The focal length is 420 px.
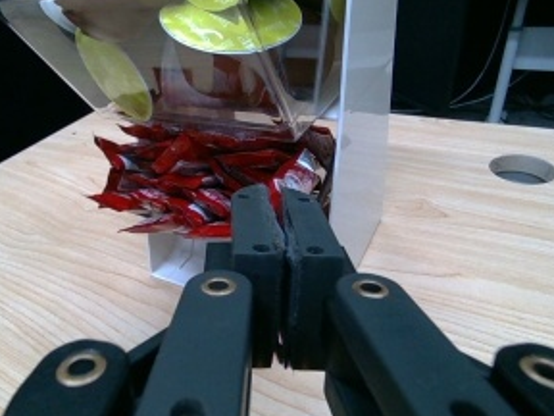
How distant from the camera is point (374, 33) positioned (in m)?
0.222

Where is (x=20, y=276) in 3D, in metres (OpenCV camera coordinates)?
(-0.209, 0.056, 0.321)

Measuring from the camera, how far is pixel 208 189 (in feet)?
0.704

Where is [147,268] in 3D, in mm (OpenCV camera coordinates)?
(-101, 47, 317)

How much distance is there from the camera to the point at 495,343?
0.803 ft

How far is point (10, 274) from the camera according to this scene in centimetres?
32.5

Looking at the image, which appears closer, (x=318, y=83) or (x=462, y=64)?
(x=318, y=83)

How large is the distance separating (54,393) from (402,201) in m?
0.338

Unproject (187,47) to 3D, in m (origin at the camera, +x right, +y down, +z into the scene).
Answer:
(-0.034, -0.061, 0.155)

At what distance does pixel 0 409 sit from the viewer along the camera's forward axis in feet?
0.752

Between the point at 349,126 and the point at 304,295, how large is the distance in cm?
15.1

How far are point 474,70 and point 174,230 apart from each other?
1881mm

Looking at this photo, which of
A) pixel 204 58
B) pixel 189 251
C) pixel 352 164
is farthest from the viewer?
pixel 189 251

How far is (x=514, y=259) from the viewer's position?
0.973ft

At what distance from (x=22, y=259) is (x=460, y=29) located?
147.3 centimetres

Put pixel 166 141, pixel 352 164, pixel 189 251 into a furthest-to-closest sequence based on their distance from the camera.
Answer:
pixel 189 251, pixel 352 164, pixel 166 141

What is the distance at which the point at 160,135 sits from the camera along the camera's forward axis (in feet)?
0.682

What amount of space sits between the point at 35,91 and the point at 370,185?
37.57 inches

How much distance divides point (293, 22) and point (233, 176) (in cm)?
7.9

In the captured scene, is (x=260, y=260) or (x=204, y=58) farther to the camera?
(x=204, y=58)

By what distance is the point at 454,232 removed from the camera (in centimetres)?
32.4

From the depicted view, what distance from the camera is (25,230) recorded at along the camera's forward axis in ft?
1.224

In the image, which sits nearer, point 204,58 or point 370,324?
point 370,324
